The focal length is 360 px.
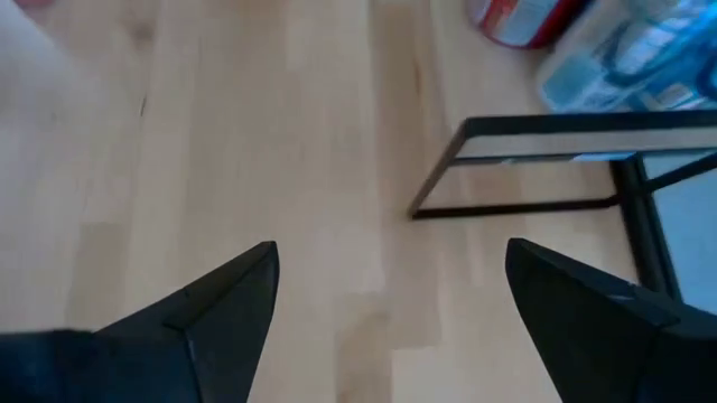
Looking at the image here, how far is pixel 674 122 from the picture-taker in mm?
189

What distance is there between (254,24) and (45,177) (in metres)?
0.264

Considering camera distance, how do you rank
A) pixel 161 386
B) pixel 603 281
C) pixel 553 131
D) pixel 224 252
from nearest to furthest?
pixel 161 386, pixel 603 281, pixel 553 131, pixel 224 252

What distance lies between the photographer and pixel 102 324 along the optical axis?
12.36 inches

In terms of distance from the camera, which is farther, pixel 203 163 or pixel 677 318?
pixel 203 163

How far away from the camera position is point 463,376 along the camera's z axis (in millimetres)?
314

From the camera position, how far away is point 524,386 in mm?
313

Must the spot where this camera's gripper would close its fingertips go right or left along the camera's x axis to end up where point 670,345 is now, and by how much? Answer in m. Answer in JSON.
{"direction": "right", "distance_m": 0.040}

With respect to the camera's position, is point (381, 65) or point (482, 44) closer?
point (482, 44)

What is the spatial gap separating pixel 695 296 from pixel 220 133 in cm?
47.7

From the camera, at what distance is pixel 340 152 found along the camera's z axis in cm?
36.7

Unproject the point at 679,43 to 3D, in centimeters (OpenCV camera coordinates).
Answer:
(14.5, -7.1, 16.1)

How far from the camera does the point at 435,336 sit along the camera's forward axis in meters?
0.322

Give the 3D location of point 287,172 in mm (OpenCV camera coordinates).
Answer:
(-68, -29, 359)

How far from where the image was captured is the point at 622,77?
0.179 m

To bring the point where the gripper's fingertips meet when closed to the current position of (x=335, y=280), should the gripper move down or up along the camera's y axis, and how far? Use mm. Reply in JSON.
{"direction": "down", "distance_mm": 53}

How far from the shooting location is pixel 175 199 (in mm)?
347

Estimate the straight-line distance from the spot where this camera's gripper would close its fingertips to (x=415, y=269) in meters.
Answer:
0.237

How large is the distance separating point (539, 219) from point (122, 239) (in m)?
0.399

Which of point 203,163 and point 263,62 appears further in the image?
point 263,62

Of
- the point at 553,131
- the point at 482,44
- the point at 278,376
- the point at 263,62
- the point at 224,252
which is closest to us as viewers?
the point at 553,131

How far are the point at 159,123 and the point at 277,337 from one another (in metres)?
0.244

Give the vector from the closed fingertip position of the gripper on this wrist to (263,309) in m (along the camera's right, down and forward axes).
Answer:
(-0.034, 0.009, -0.018)

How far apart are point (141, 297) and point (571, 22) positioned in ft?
1.253

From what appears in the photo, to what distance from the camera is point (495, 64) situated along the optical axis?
0.742ft

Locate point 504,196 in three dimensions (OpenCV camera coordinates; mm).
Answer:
(148, -5, 361)

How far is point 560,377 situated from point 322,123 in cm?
32.7
